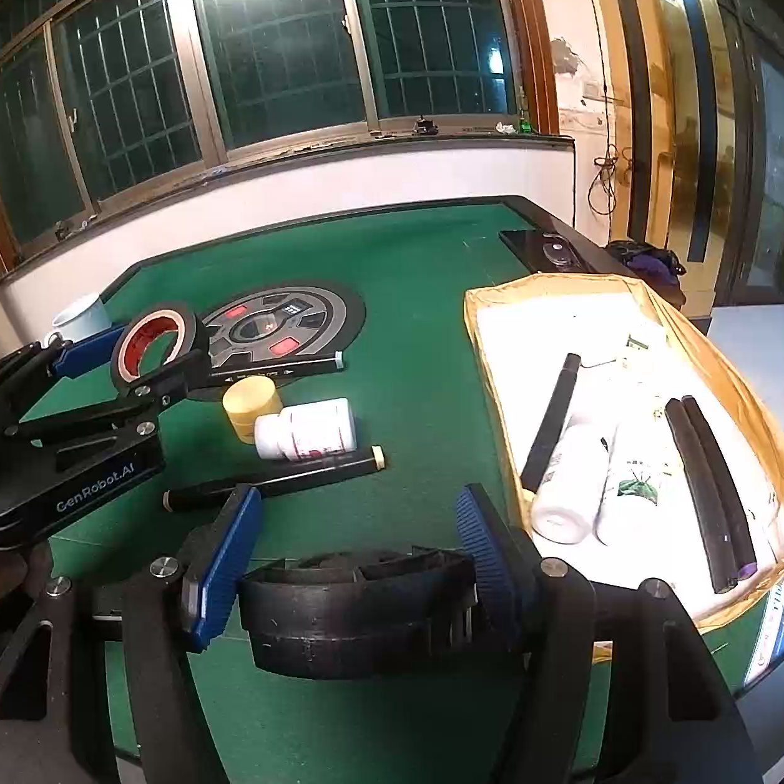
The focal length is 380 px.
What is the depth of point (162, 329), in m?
0.200
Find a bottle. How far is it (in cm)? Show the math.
Pixel: (308, 430)
Edges: (254, 440), (353, 424)
Span in the image = √((353 − 254)² + (440 − 424)²) = 100 px
Physical span ≈ 6.4 cm
Depth = focal length × physical span / span in the image = 380 × 6.4 / 100 = 24.3 cm
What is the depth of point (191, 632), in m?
0.061
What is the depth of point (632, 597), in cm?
6.2
